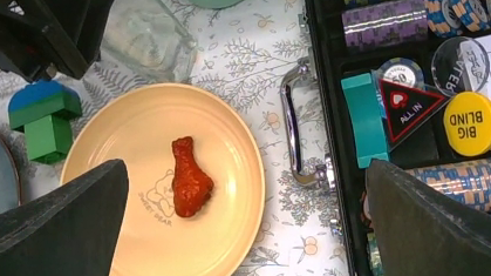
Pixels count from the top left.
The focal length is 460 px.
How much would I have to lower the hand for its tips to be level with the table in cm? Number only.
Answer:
26.3
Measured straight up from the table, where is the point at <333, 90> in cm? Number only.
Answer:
4.2
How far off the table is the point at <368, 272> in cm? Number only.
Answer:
3.5
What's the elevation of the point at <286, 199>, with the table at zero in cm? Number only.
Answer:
0.0
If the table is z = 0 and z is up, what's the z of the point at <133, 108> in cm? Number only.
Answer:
1.7
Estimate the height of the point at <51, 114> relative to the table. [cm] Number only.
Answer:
3.0
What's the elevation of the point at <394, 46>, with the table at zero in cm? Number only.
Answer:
2.6
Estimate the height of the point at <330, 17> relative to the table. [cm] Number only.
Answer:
3.0
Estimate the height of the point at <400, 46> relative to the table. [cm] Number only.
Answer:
2.6
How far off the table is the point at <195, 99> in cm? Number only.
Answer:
1.8
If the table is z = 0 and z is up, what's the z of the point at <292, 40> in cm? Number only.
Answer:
0.0
